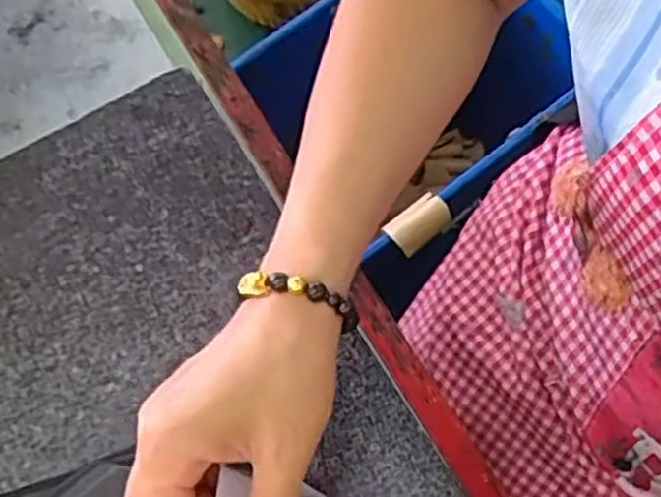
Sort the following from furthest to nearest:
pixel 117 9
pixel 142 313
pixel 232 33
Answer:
pixel 232 33
pixel 117 9
pixel 142 313

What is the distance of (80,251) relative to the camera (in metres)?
0.413

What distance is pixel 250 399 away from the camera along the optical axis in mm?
285

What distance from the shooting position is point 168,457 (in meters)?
0.279

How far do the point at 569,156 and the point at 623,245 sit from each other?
126 millimetres

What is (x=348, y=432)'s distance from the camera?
0.348 meters

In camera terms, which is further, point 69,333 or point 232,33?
point 232,33

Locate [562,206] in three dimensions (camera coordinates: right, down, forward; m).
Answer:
(0.139, -0.026, 0.428)

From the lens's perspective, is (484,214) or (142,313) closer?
(142,313)

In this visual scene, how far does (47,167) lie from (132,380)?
13.1 cm

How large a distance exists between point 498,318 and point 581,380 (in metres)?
0.083

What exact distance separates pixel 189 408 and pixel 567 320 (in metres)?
0.235

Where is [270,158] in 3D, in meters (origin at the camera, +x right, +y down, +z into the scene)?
(-0.033, -0.051, 0.464)

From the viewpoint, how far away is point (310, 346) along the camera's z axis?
293mm

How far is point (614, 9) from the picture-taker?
270 millimetres

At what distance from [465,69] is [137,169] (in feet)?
0.601

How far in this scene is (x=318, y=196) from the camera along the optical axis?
1.069ft

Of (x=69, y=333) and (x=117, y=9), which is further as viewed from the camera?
(x=117, y=9)

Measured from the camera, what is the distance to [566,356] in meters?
0.414

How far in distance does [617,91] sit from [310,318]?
5.91 inches

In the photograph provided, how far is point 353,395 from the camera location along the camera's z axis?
0.355 meters

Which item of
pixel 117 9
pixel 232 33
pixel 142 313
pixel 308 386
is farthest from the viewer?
pixel 232 33

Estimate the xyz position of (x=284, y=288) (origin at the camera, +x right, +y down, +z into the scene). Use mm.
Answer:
(-17, 18, 305)
